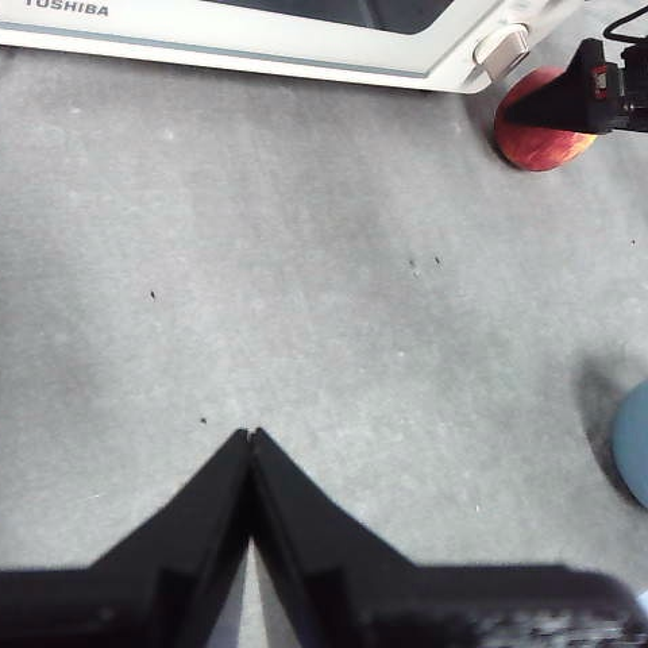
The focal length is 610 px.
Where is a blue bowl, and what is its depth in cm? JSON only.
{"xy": [641, 421], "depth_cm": 40.9}
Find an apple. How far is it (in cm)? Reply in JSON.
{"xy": [531, 147], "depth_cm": 48.1}
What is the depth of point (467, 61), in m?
0.422
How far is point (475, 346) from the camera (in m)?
0.420
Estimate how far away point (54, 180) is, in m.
0.325
